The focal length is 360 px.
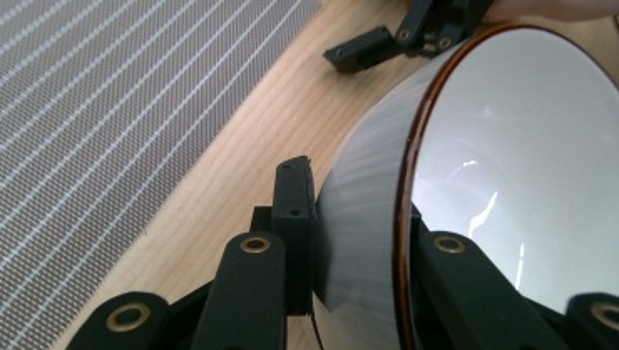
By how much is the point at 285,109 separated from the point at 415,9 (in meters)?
0.088

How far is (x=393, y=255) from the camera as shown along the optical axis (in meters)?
0.070

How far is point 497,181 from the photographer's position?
179 mm

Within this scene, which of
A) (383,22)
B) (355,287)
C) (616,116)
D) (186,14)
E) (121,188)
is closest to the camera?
(355,287)

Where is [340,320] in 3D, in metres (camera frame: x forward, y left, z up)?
(0.082, -0.007, -0.032)

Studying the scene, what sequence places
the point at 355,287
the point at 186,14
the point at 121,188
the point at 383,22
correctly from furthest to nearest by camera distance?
1. the point at 383,22
2. the point at 186,14
3. the point at 121,188
4. the point at 355,287

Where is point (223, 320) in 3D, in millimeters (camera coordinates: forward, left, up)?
(55, 13, -22)

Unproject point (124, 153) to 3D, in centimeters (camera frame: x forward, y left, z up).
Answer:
(18.0, 9.4, 1.1)

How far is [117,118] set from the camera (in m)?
0.185

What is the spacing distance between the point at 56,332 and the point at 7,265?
0.036m

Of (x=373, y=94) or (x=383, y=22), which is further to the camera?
(x=383, y=22)

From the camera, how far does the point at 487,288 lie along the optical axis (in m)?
0.062

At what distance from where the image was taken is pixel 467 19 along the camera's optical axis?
17.9cm

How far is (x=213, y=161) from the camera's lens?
19.2 centimetres

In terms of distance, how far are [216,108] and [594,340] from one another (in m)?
0.184

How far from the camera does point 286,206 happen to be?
8.7cm

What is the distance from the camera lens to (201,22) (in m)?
0.214

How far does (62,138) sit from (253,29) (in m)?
0.123

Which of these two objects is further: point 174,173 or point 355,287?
point 174,173

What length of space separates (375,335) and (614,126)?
0.479 feet

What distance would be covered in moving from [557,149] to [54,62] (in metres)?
0.252

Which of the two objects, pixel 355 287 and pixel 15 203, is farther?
pixel 15 203

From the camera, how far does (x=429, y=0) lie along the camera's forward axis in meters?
0.186
